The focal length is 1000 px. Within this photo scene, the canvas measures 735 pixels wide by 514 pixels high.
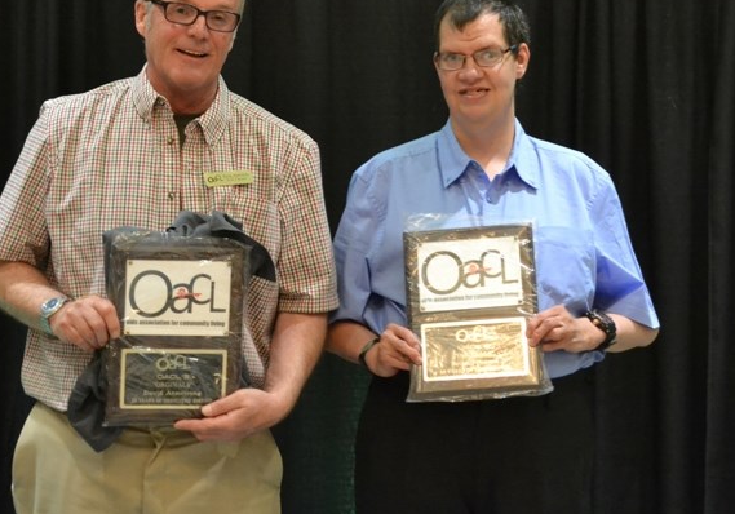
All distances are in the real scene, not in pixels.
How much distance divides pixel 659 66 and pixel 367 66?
34.2 inches

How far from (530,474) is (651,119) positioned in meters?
1.29

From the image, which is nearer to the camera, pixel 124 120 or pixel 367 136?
pixel 124 120

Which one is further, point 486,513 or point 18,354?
point 18,354

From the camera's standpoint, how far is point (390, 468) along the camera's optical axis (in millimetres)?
2227

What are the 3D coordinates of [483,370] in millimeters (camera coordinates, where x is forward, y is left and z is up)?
(2098, -241, -235)

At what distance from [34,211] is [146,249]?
376 mm

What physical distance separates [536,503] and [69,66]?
181 cm

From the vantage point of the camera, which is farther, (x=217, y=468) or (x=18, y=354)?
(x=18, y=354)

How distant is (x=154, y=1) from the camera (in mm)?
2088

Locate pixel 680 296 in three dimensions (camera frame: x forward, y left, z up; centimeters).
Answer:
(301, -92, -12)

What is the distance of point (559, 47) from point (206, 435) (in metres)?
1.68

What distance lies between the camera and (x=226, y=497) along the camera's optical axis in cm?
211

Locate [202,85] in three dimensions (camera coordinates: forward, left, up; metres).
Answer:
(2.12, 0.36, 0.37)

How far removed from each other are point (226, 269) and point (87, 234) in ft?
1.16

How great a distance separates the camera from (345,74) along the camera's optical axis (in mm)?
2992

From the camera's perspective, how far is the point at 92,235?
2.07m

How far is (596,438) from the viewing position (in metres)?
3.00

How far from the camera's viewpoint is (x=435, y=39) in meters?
2.32

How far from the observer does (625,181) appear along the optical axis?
3.02 m

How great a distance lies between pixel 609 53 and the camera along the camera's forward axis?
2981 millimetres
